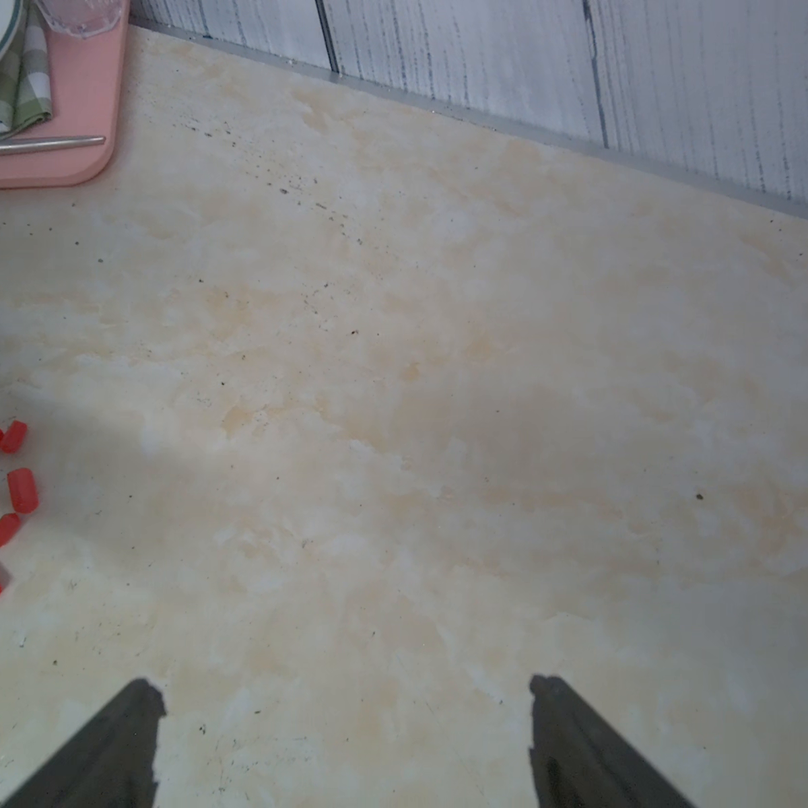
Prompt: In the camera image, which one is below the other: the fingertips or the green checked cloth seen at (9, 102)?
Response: The fingertips appear below the green checked cloth seen at (9, 102) in the camera image.

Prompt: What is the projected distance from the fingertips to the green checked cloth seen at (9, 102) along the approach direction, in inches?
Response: 12.9 inches along the approach axis.

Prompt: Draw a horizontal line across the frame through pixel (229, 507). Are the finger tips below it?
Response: Yes.

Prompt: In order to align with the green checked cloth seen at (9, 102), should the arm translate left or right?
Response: Confirmed: left.

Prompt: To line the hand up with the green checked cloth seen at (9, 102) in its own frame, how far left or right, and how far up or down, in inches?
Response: Move the gripper 9.9 inches left and 5.4 inches up.

